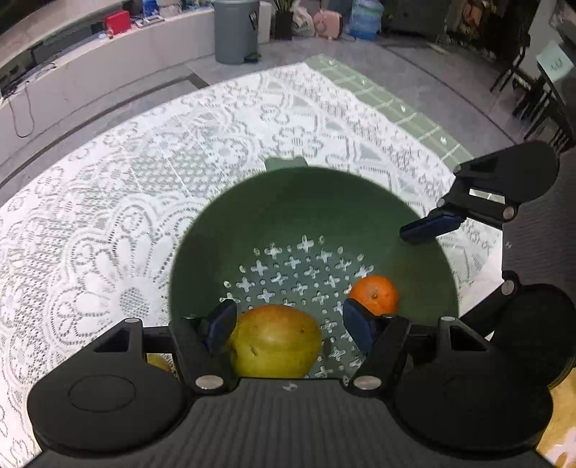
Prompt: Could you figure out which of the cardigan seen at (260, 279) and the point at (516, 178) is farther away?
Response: no cardigan in view

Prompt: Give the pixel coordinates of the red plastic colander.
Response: no red plastic colander in view

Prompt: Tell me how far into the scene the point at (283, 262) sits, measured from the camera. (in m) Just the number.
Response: 0.255

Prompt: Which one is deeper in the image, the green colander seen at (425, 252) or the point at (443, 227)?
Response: green colander seen at (425, 252)

